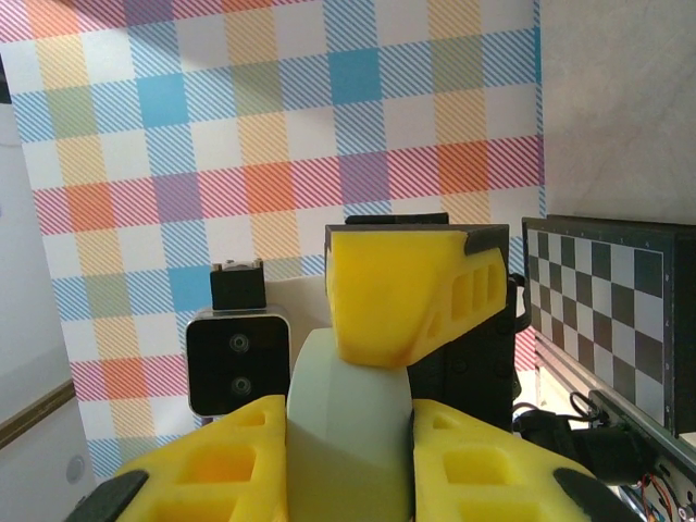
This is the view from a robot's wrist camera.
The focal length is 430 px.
1. Which would the camera see as farther away: point column 203, row 40 or point column 308, row 331?
Point column 203, row 40
2. Point column 693, row 181 vs point column 321, row 484, which is nearer the lens?
Point column 321, row 484
3. Along the viewing direction, how far away is point column 36, row 439? (Unit: centimeters) Say it as you would aloud.
Two hundred one centimetres
4. depth of point column 675, row 319
(Unit: centimeters) Say it as you would aloud.
Thirty-six centimetres
5. Point column 512, row 98 — depth? (Unit: centimeters) Say it as you would aloud.
Seventy-three centimetres
